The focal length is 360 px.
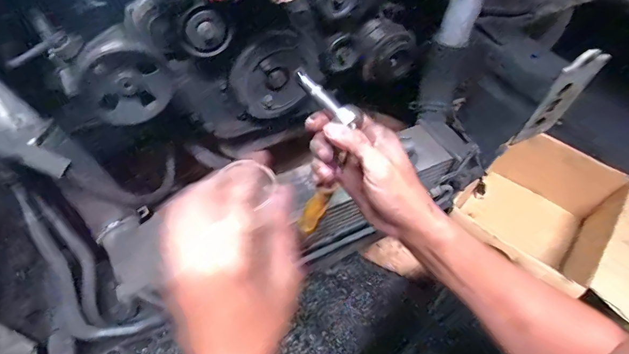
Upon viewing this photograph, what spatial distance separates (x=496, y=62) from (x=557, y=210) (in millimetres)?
686

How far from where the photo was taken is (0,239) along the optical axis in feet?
1.34

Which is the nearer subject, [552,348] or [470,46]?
[552,348]

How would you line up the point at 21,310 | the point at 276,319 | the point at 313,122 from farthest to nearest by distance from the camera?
the point at 21,310 → the point at 313,122 → the point at 276,319

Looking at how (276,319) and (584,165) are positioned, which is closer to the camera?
(276,319)

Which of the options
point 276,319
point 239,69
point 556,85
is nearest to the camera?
point 276,319

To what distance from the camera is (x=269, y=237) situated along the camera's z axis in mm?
256

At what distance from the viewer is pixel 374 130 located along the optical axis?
0.35 metres

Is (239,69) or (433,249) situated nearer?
(433,249)

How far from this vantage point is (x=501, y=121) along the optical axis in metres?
0.79

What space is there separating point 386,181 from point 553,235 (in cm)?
112.2

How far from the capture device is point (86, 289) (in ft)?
1.58

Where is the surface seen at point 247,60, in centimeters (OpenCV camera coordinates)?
(-10.4, -18.0, 53.7)

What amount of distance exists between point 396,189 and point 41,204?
0.49 meters

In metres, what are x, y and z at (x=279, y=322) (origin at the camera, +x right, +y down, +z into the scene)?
(-0.025, 0.100, 0.255)

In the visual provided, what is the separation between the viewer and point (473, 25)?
66.2 centimetres

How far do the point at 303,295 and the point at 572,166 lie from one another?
0.85 metres

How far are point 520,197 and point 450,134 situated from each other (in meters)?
0.62

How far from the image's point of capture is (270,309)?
0.824ft

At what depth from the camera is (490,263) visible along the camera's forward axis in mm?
364

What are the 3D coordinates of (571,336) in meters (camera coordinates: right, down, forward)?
(0.240, 0.148, 0.367)

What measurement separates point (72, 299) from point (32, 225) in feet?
0.37

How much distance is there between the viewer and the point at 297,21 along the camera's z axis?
54.7 centimetres
